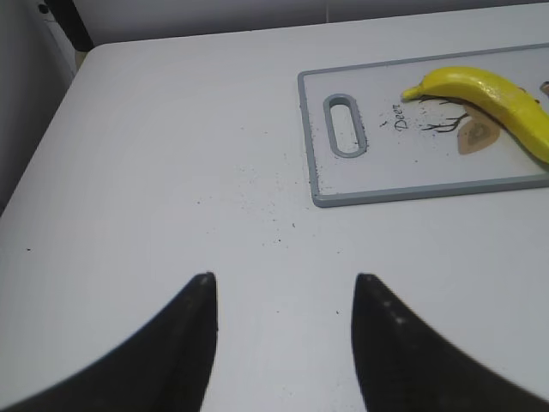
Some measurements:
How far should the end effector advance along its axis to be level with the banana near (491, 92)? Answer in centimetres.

37.0

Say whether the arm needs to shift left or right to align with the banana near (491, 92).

right

